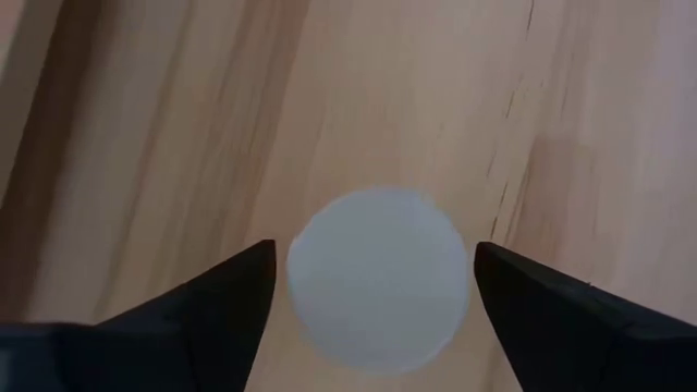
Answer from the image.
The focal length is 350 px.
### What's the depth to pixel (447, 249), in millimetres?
80

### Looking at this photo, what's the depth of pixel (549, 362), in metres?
0.075

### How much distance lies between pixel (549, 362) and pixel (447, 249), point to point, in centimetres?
3.2

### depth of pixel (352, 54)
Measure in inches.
6.0

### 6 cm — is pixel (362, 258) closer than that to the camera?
Nope

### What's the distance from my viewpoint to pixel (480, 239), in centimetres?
15.0

